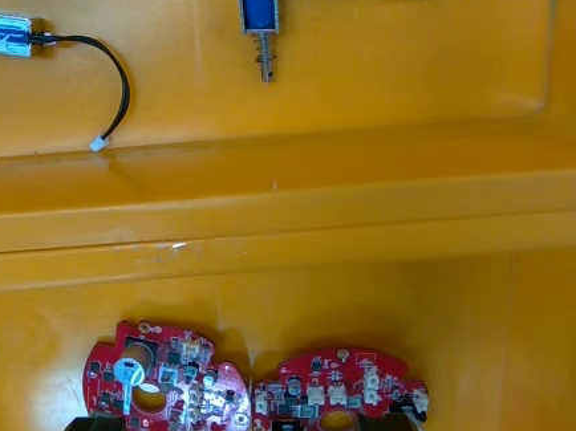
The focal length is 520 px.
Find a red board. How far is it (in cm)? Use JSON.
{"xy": [309, 389], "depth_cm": 26.5}
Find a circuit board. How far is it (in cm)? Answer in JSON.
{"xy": [207, 409], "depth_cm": 27.2}
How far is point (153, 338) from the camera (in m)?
0.264
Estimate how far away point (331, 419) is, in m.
0.281
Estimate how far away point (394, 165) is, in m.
0.194
